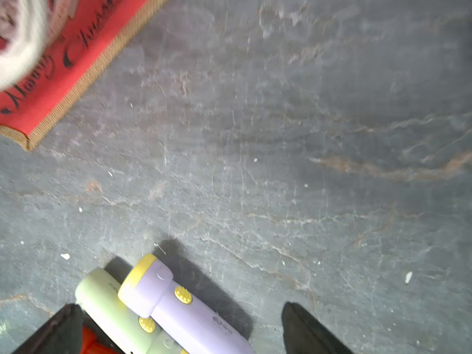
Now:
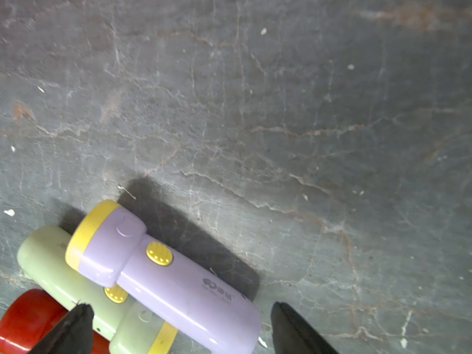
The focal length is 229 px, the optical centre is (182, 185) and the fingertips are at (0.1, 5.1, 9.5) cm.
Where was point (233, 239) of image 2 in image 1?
[234, 289]
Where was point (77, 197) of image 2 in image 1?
[122, 249]
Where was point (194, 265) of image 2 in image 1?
[206, 306]
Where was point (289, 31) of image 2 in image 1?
[269, 162]
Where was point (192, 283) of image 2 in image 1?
[205, 319]
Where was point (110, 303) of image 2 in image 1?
[143, 332]
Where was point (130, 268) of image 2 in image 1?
[162, 304]
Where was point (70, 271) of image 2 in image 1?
[116, 305]
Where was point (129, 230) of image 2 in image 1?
[164, 275]
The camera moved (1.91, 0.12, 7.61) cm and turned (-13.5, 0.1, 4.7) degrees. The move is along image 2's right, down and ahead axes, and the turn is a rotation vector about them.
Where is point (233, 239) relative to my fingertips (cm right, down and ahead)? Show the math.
Match in image 1: (234, 289)
Lens distortion: small, but non-square pixels can throw off triangulation
Estimated depth ~ 15.2 cm
Right of the camera ~ 3.3 cm
Down from the camera ~ 3.3 cm
Offset = (right, down, depth) - fingertips = (3.3, 3.3, 15.2) - (0.1, 5.1, 9.5) = (3.2, -1.8, 5.7) cm
Is that point where the fingertips would close? no
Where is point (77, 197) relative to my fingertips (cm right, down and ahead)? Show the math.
Match in image 1: (122, 249)
Lens distortion: small
Corrected for the turn = (122, 249) rotated by (13.5, -0.1, -4.7) degrees = (127, 198)
Disparity in x = 127 - 77 = 50 px
Pixels from centre = 127 - 182 = -55 px
Depth = (focal length * move right - pixels from centre * move ahead) / disparity = (229 * 1.91 - (-55) * 7.61) / 50 = (437.39 - (-418.55)) / 50 = 855.94 / 50 = 17.1 cm
Right of the camera = (x - centre x) * depth / focal length = (77 - 182) * 17.1 / 229 = -7.8 cm
Down from the camera = (y - centre y) * depth / focal length = (197 - 185) * 17.1 / 229 = 0.9 cm
Offset = (right, down, depth) - fingertips = (-7.8, 0.9, 17.1) - (0.1, 5.1, 9.5) = (-7.9, -4.2, 7.6) cm
Is that point where the fingertips would close? no
